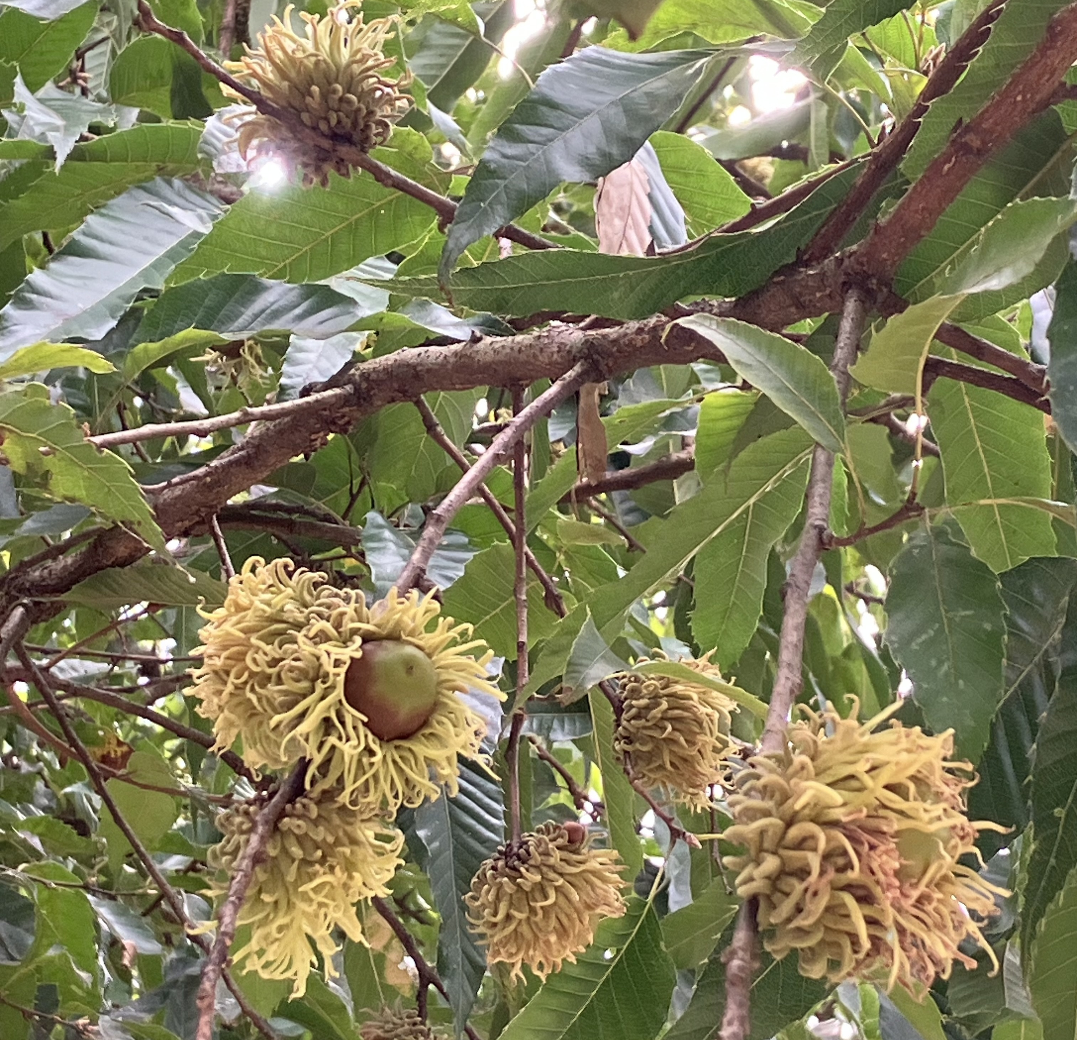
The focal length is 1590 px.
Prompt: Between the green serrated leaf @ x=635, y=272 and the hanging twig @ x=487, y=469, which is further from where the shot was taken?
Response: The green serrated leaf

Prompt: I'm curious how wide the ripening nut in burr @ x=342, y=684 is. I need it in meters.
Response: 0.041 m

Prompt: Depth reading at the ripening nut in burr @ x=342, y=684, in meters?
Response: 0.293 m

Prompt: how long is the thin twig @ x=521, y=630
I need it in meters.
Response: 0.096 m

Prompt: What's the depth to the thin twig @ x=521, y=630, in meters?
Response: 0.323 m

Prompt: Can u tell how long the ripening nut in burr @ x=342, y=684 is
I need it in meters.
Response: 0.057 m

